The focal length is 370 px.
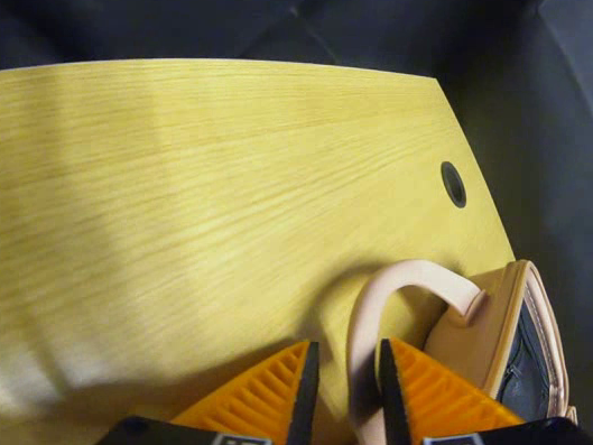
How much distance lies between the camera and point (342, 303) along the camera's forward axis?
0.183 m

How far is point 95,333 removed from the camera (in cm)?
10.0

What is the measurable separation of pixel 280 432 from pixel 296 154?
156 mm

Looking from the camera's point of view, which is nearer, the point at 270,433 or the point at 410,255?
the point at 270,433

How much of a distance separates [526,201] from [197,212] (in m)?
0.468

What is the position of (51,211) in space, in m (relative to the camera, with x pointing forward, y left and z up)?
(0.100, 0.083, 0.002)

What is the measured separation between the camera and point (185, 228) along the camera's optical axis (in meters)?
0.137

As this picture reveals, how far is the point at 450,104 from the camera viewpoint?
18.16 inches

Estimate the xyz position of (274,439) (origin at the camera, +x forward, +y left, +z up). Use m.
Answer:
(0.078, 0.009, -0.064)

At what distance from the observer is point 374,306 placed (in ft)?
0.493

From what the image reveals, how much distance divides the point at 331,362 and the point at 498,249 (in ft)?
1.142

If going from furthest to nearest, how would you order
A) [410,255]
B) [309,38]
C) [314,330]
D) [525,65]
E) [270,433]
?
1. [309,38]
2. [525,65]
3. [410,255]
4. [314,330]
5. [270,433]

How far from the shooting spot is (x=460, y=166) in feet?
1.291

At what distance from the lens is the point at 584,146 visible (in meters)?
0.351

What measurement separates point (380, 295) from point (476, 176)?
0.365 meters

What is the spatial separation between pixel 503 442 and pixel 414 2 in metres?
0.558

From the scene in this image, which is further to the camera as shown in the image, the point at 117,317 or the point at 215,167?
the point at 215,167

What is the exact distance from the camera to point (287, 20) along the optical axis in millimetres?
486

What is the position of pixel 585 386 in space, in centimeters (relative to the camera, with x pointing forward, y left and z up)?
(44.4, -51.7, -37.3)

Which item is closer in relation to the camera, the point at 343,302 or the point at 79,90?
the point at 79,90

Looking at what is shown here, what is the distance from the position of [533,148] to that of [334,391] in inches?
17.34

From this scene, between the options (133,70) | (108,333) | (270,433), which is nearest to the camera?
(270,433)

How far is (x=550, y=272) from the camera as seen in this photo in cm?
44.3
